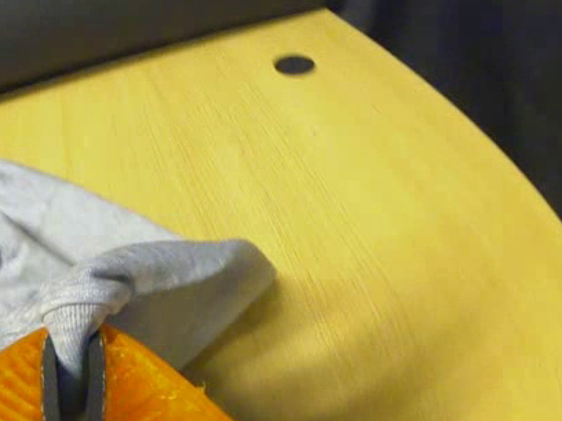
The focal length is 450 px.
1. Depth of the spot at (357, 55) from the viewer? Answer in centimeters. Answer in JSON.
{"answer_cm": 57.3}
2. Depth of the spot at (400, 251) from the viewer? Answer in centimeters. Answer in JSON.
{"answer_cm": 36.6}
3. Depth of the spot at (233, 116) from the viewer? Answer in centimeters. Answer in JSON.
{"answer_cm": 48.8}
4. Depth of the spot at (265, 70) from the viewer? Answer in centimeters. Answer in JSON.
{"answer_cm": 55.0}
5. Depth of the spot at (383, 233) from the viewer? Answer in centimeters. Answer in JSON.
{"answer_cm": 38.0}
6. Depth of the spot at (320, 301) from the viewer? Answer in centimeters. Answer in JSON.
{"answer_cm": 33.7}
